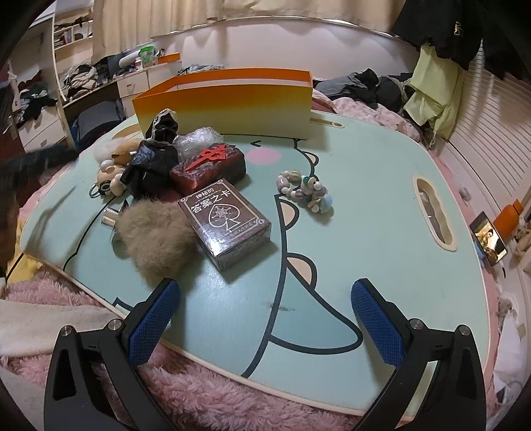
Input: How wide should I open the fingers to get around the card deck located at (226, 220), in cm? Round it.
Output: It measures about 4 centimeters.
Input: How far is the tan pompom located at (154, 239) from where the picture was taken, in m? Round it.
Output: Looks like 0.10 meters.
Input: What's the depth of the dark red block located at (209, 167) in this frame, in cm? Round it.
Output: Estimated at 15 centimeters.
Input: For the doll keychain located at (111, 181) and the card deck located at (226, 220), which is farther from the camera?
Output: The doll keychain is the more distant one.
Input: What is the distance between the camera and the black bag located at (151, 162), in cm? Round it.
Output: Looks like 14 centimeters.
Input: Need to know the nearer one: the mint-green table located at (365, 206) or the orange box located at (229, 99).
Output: Looks like the mint-green table.
